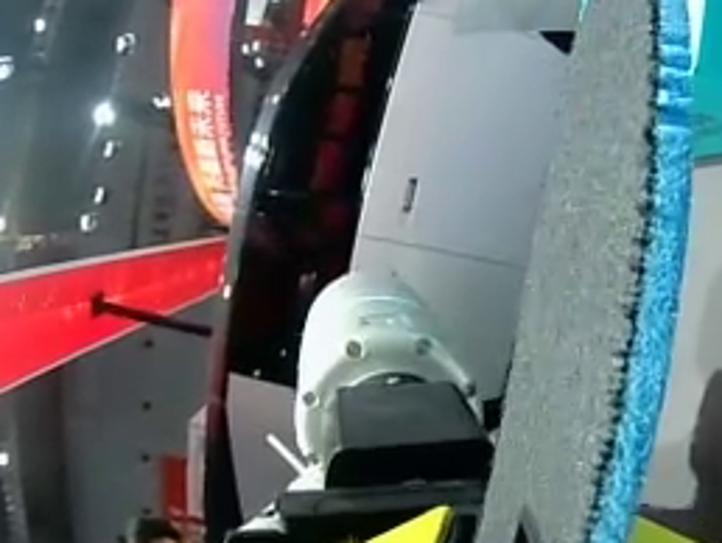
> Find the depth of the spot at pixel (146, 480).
19.0 feet
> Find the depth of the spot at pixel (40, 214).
17.5 feet
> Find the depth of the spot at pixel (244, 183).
8.8 feet
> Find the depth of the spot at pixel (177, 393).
18.8 feet
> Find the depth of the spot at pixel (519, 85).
8.1 feet
